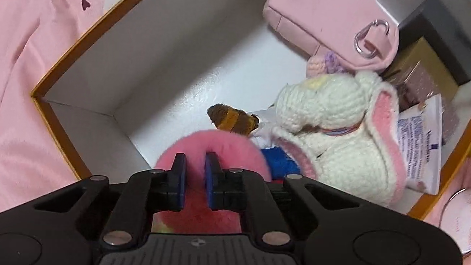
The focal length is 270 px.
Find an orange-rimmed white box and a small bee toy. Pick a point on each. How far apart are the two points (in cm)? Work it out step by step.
Orange-rimmed white box: pixel (196, 16), depth ≈ 22.3 cm
Small bee toy: pixel (231, 119), depth ≈ 17.4 cm
Difference in the image plane ≈ 8.6 cm
Depth difference = 22.3 - 17.4 = 4.9 cm
Total distance = sqrt(difference in the image plane^2 + depth difference^2) = sqrt(8.6^2 + 4.9^2) = 9.9 cm
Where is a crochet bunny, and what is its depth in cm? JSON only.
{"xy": [334, 136], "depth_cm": 16.0}
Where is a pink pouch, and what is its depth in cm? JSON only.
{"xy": [323, 5], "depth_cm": 20.4}
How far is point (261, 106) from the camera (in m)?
0.24
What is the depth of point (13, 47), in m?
0.28
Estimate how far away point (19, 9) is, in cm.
31.8
